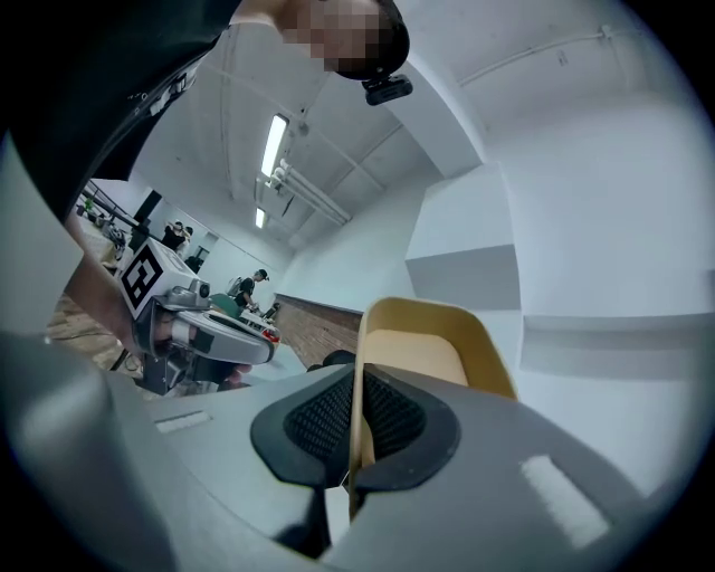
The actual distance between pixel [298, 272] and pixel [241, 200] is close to 3.28 m.
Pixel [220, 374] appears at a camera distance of 0.14 m.
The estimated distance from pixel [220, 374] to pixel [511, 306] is 0.67 m.
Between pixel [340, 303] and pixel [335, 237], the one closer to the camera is pixel [340, 303].
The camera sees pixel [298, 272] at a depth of 3.33 m.
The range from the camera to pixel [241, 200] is 4.12 m.
